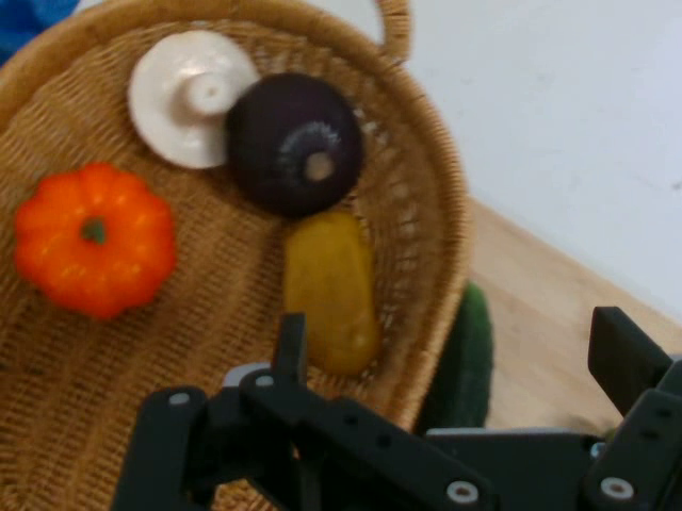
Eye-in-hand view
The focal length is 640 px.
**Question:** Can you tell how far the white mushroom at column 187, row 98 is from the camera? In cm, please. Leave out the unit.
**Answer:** 35.1

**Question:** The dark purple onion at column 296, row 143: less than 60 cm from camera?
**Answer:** Yes

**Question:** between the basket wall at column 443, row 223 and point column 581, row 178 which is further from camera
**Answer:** point column 581, row 178

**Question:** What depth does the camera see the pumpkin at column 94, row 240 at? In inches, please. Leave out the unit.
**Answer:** 12.9

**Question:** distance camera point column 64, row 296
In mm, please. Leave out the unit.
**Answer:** 327

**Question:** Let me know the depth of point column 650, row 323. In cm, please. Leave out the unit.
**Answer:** 42.0

